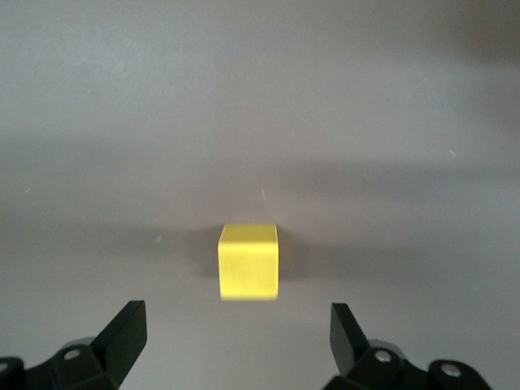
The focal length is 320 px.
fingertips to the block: 0.10 metres
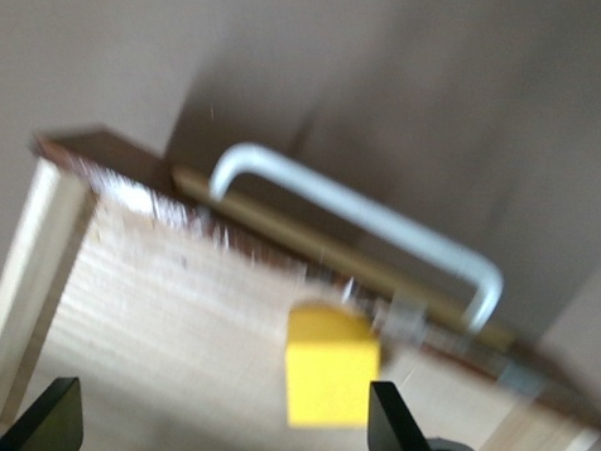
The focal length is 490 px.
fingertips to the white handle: 0.13 metres
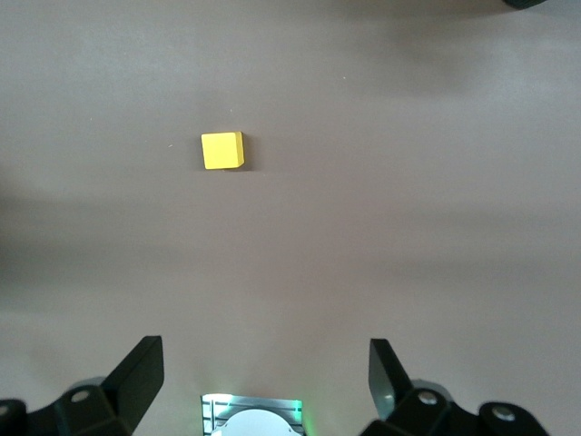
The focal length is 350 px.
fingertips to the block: 0.38 metres
